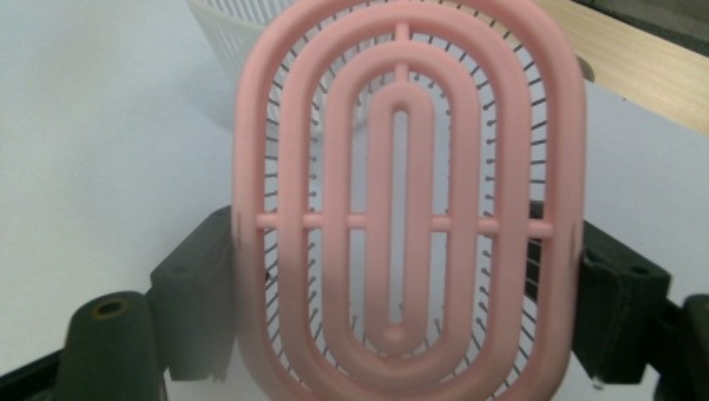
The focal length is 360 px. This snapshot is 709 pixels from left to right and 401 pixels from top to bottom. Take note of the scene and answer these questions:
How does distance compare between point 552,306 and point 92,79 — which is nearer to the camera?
point 552,306

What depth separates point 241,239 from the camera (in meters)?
0.078

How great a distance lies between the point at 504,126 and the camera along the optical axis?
72mm

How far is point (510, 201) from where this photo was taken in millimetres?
72

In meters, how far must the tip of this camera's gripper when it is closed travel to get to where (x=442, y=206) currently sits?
0.125

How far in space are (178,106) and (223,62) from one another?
0.074 metres

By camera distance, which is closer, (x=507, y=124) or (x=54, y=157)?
(x=507, y=124)

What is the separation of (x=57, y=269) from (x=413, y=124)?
256 millimetres

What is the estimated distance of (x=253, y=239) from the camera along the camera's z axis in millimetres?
78

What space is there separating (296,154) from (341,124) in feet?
0.036

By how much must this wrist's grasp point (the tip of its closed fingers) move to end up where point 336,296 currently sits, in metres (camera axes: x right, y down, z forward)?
(-0.012, 0.014, -0.036)

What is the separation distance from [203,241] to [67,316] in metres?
0.202

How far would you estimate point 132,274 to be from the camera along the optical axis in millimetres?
220

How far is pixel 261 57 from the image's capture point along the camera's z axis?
7.8 centimetres

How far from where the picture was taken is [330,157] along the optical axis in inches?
2.89

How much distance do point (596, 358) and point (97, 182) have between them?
0.290 metres

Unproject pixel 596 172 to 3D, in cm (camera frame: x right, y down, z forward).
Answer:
(15.4, -1.7, 22.9)

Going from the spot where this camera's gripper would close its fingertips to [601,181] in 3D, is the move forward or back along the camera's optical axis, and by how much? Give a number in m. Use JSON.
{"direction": "forward", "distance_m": 0.114}

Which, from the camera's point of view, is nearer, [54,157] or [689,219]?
[689,219]

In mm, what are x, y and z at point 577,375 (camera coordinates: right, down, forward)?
(114, 89, 184)

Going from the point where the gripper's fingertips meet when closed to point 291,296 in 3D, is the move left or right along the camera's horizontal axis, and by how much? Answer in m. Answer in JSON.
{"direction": "left", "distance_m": 0.022}

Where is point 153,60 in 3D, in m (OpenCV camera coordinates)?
(-0.164, -0.114, 0.295)

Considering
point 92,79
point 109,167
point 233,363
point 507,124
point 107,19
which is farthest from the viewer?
point 107,19

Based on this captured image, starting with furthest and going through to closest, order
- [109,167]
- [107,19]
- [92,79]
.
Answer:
[107,19], [92,79], [109,167]

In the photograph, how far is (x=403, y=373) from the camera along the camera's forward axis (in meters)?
0.074

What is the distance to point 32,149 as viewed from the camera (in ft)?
0.869
